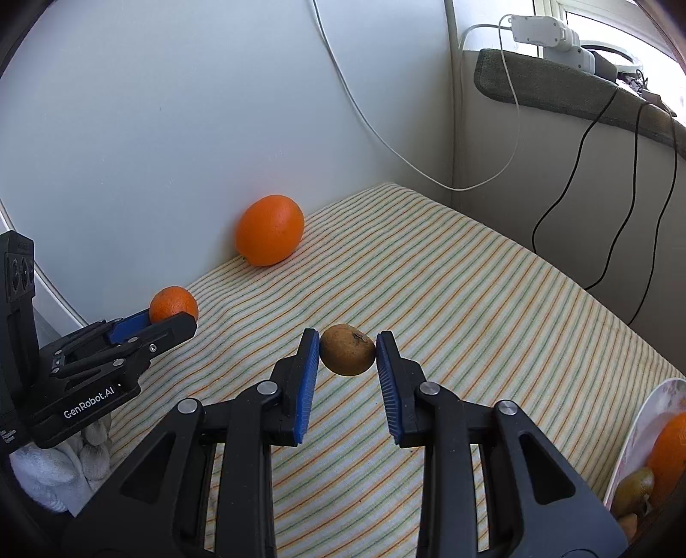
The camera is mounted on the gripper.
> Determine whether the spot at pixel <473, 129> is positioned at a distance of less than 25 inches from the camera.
Yes.
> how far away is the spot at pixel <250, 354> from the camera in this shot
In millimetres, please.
Approx. 186 millimetres.
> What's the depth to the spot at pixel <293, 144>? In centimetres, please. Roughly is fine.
Approx. 25 centimetres.
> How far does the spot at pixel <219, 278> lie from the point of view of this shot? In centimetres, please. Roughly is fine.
Approx. 26 centimetres.
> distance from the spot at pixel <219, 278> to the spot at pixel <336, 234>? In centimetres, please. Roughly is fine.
Approx. 13 centimetres.
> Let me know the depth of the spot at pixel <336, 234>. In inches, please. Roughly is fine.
Approx. 11 inches.
